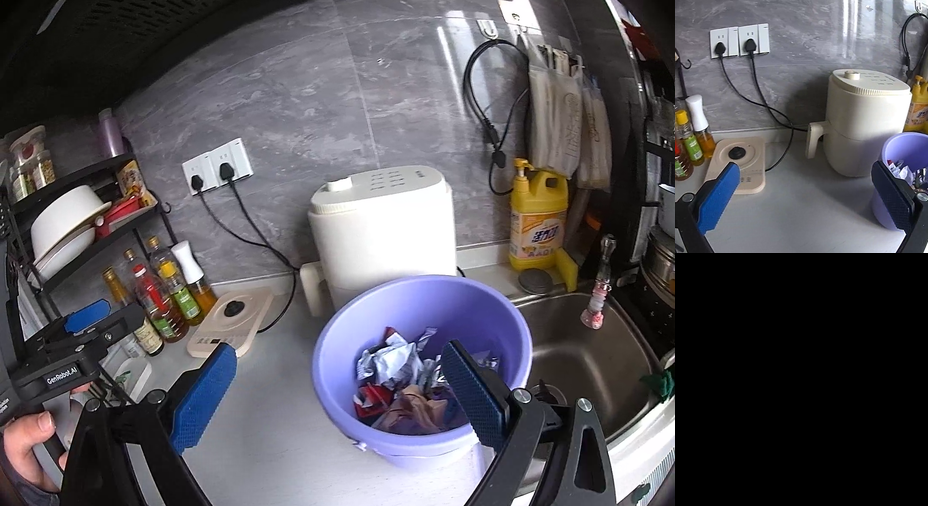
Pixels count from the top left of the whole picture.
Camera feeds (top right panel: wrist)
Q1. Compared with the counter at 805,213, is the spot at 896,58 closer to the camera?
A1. no

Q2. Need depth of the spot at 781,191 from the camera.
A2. ~40.0 centimetres

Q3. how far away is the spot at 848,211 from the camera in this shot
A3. ~34.7 centimetres

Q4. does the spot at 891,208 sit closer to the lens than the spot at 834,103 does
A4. yes

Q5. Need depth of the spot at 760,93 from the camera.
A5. ~49.7 centimetres

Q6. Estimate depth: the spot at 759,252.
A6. ~25.7 centimetres

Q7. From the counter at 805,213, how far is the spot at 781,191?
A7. ~8.7 centimetres

